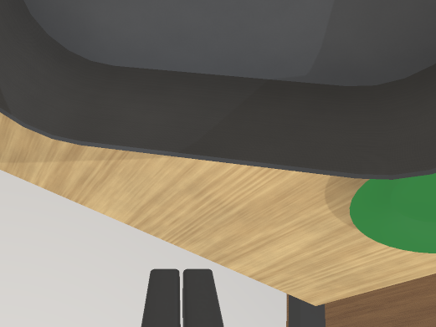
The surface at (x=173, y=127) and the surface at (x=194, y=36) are 2.3 in apart.
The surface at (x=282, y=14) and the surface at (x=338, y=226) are 9.1 in apart.
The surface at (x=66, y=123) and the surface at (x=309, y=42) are 5.8 in apart.
